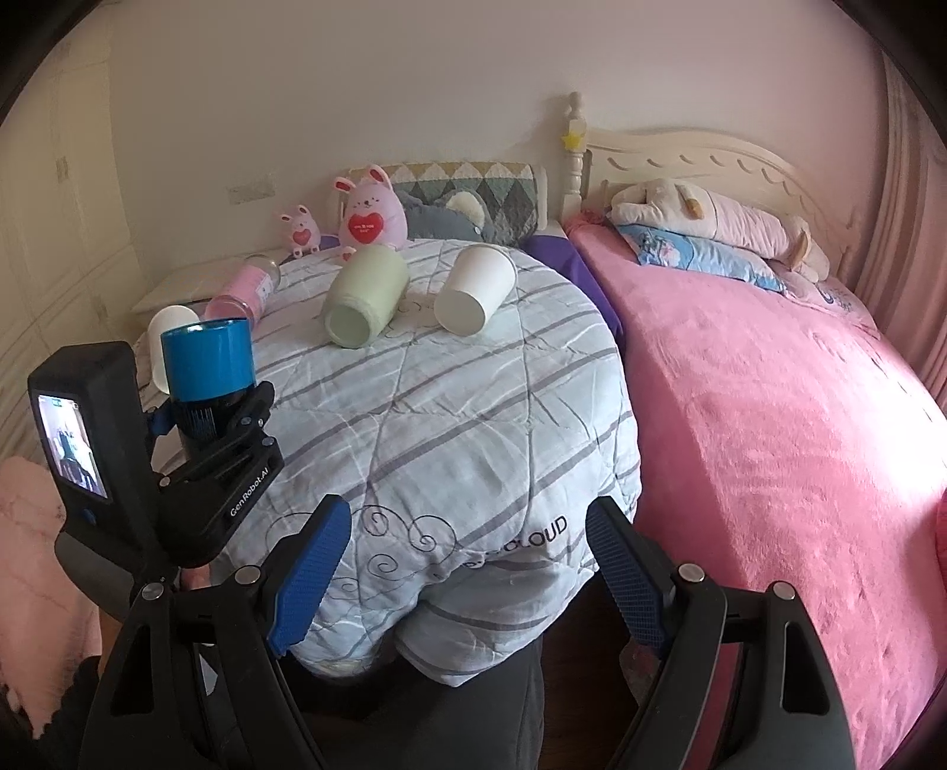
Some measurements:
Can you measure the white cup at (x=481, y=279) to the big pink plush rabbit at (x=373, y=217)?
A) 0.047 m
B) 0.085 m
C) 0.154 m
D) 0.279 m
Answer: D
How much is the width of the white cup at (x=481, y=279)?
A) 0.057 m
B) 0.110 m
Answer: A
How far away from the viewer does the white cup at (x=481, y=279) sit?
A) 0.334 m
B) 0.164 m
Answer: A
